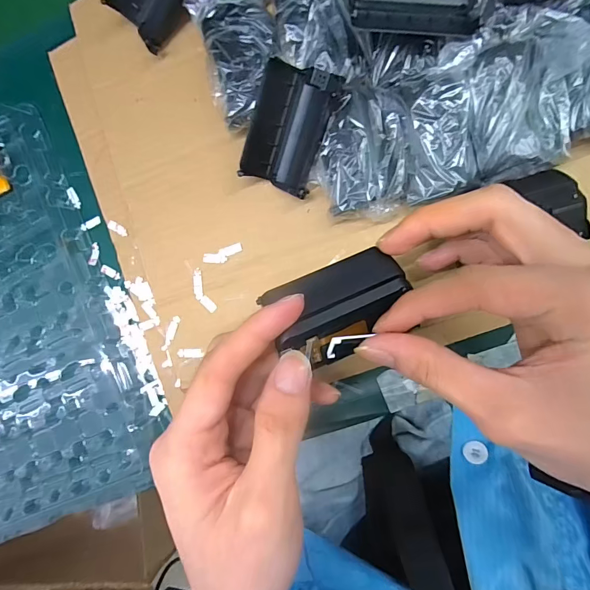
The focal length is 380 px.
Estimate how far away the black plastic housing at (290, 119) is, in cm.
24.0
